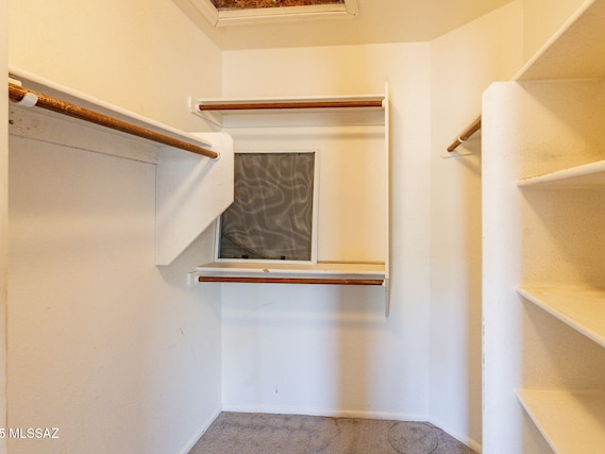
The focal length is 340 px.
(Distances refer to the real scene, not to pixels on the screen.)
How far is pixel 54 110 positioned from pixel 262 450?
1872mm

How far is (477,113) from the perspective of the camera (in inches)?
72.6

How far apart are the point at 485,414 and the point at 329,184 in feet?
4.64

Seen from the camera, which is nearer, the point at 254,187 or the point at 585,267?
the point at 585,267

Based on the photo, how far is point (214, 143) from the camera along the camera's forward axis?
5.22 ft

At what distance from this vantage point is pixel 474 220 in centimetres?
186

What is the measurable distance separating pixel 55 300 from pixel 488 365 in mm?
1416

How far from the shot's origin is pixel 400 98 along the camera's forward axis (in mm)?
2070

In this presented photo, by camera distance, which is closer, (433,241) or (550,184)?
(550,184)

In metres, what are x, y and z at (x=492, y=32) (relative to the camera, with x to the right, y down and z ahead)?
(1.00, -1.02, 1.78)

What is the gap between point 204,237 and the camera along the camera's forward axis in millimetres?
2026

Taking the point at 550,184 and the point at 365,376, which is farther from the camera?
the point at 365,376

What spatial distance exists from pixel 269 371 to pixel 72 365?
1327 mm

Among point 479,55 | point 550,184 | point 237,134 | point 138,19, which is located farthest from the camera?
point 237,134

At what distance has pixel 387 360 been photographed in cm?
212

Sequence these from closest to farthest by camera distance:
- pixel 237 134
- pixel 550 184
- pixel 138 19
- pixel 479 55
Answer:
1. pixel 550 184
2. pixel 138 19
3. pixel 479 55
4. pixel 237 134

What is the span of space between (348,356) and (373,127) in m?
1.44

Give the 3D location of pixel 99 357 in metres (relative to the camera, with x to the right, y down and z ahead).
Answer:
(-0.72, 0.46, 1.23)

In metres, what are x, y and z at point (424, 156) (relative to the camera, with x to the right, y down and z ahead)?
(0.74, -0.42, 2.06)

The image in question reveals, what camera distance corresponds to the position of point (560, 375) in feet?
3.70

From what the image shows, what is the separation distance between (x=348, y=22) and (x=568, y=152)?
131 cm

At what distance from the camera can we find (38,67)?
3.27 ft

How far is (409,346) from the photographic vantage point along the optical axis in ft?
6.87
